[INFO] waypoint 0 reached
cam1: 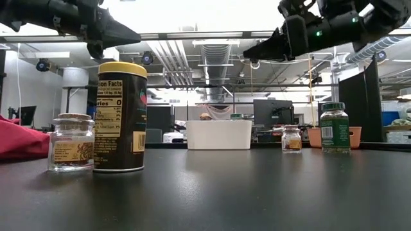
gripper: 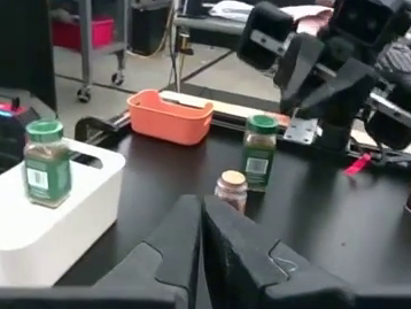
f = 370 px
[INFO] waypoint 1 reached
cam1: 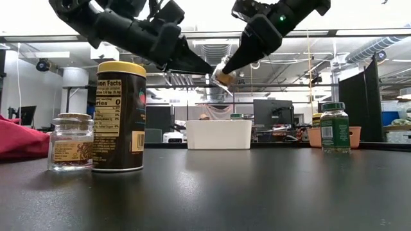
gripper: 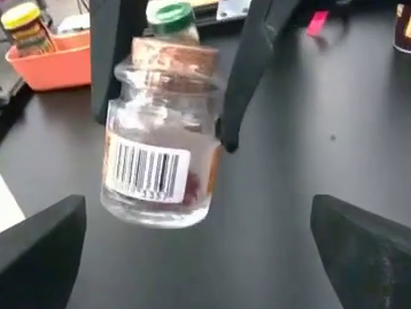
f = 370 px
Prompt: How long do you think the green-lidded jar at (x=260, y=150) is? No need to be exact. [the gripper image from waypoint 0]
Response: Approx. 11 cm.

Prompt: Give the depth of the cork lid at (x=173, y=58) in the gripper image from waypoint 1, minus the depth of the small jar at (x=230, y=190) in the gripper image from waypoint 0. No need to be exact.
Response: -35 cm.

